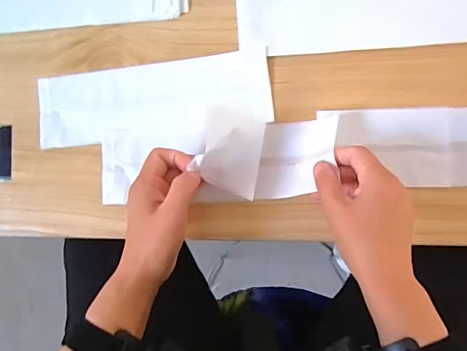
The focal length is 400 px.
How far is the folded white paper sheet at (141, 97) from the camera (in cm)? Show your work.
Edges: (39, 113), (270, 84)
True span ≈ 24.3 cm
Span in the image = √((270 − 39)² + (113 − 84)²) = 233 px
Depth = focal length × true span / span in the image = 400 × 24.3 / 233 = 41.7 cm
